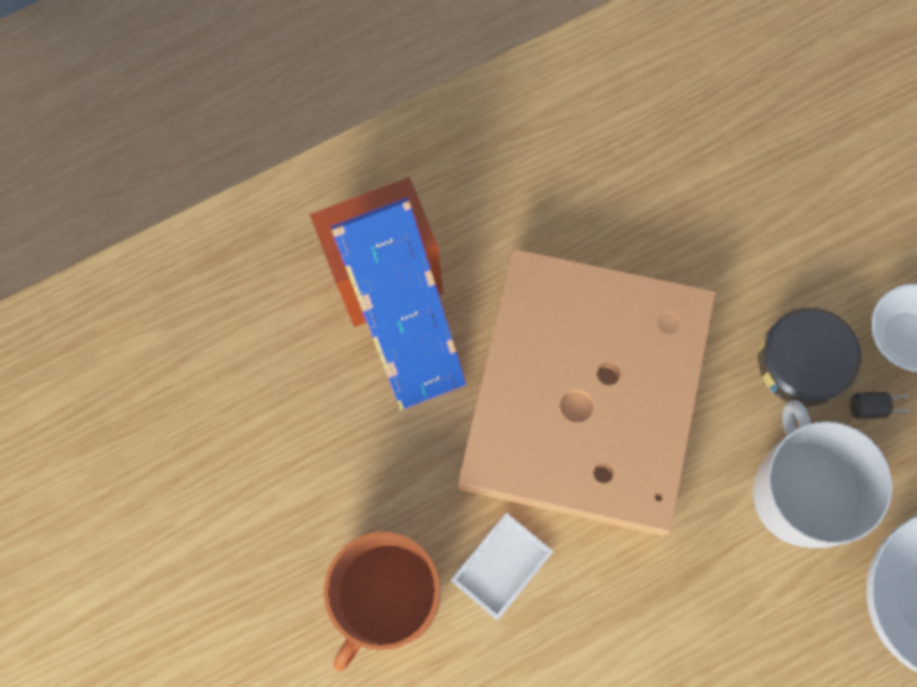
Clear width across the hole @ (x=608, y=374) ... 2 centimetres
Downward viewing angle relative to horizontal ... 76 deg
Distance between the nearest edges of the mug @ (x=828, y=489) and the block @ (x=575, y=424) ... 7 centimetres
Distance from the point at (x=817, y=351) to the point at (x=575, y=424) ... 22 centimetres
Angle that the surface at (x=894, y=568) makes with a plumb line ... 55 deg
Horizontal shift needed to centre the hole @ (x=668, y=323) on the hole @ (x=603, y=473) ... 15 centimetres
